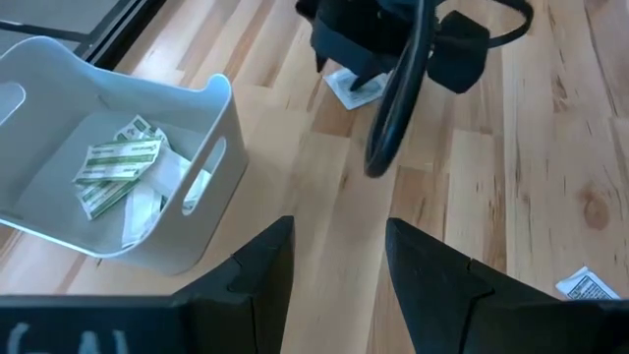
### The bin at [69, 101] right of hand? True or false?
false

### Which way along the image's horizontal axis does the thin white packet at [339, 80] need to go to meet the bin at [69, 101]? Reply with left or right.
left

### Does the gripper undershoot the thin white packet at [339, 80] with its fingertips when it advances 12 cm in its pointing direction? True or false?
true

